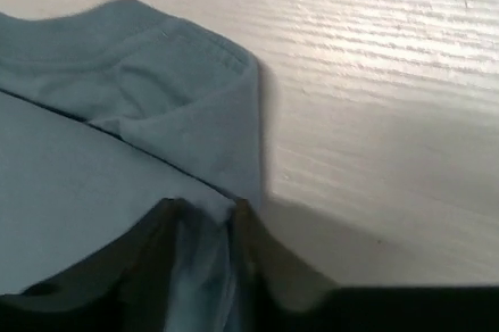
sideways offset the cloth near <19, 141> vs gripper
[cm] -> 8.6 centimeters to the left
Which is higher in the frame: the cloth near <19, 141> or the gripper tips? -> the cloth near <19, 141>
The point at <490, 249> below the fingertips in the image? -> yes
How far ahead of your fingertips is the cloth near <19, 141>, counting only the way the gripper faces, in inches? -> 2.0 inches
